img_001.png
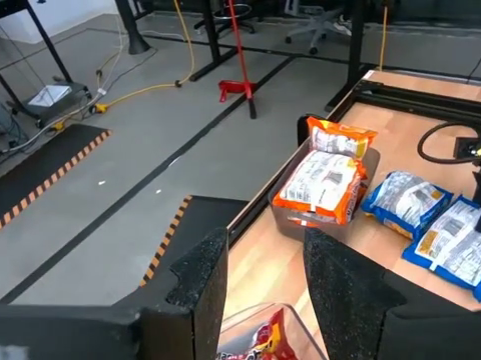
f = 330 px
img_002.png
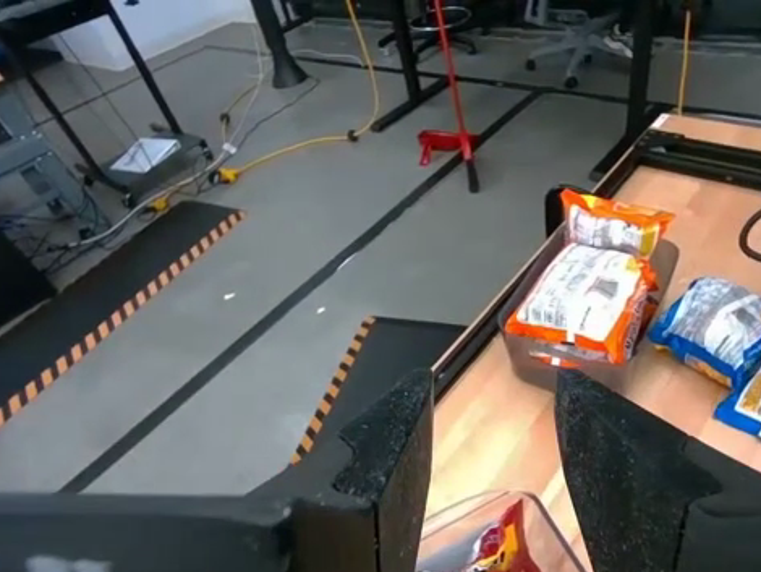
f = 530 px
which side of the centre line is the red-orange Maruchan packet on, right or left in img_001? right
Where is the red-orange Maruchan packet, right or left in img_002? right
